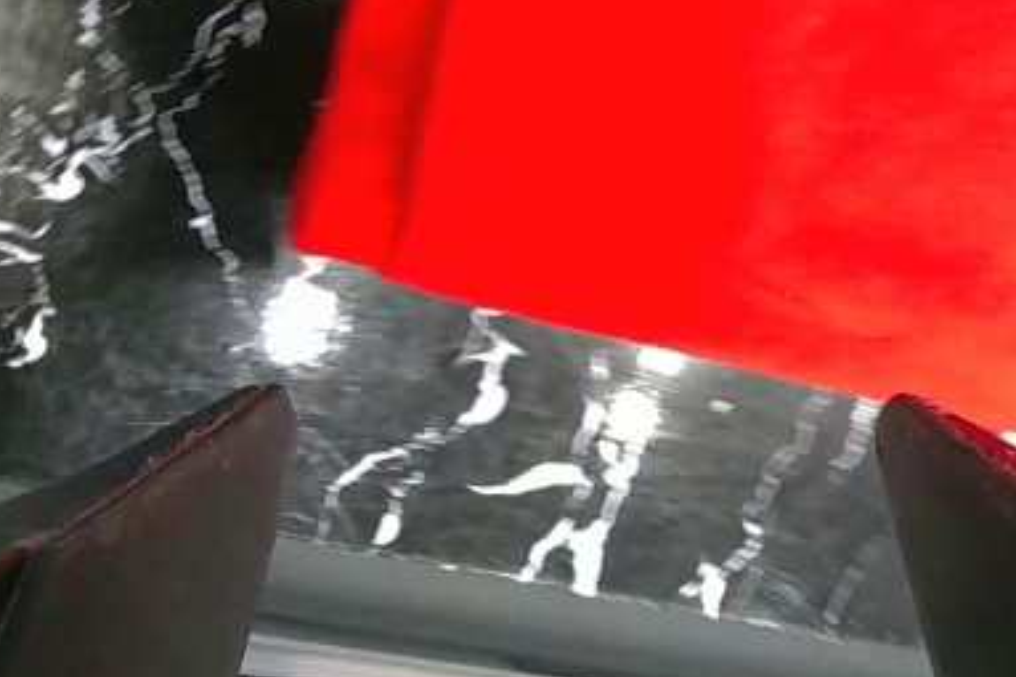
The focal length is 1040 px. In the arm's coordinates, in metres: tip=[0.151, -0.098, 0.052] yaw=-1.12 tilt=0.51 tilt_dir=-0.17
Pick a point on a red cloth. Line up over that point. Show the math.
Red cloth: pixel (874, 19)
Where the gripper would land: (517, 305)
Error right in the image ≈ 0.064 m
Error up in the image ≈ 0.048 m
Image right, in the arm's axes = (cos(yaw), sin(yaw)) = (cos(-1.12), sin(-1.12)) = (0.436, -0.900)
Image up, in the arm's axes = (-sin(yaw), cos(yaw)) = (0.900, 0.436)
Move = error right × image right + error up × image up = 0.064 × (0.436, -0.900) + 0.048 × (0.900, 0.436) = (0.071, -0.037) m
New position = tip + move = (0.151, -0.098) + (0.071, -0.037) = (0.222, -0.135) m
Distance to move = √(0.071² + (-0.037)²) = 0.080 m
Lined up already (within 0.02 m)? 0.080 ≥ 0.02, so no
